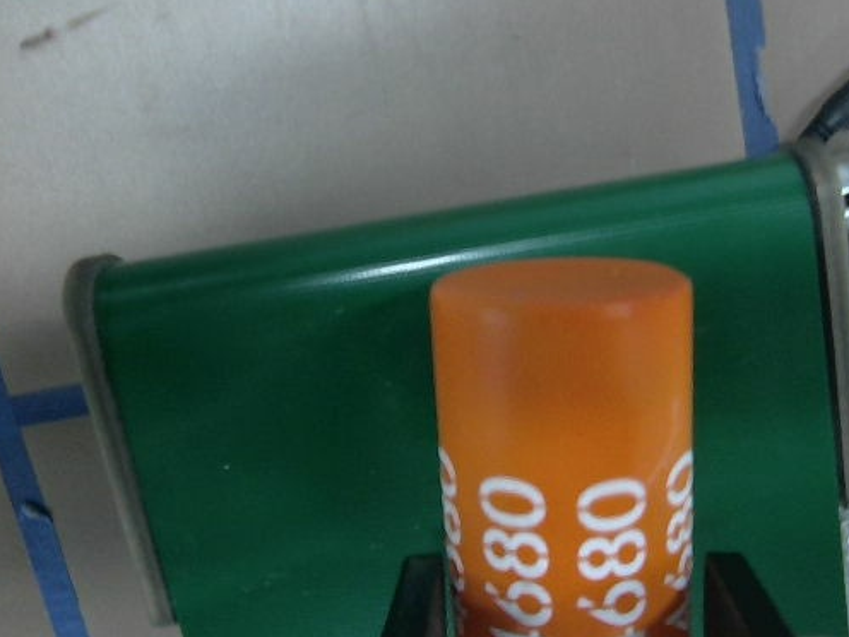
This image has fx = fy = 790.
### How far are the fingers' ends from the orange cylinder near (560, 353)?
around 68 millimeters

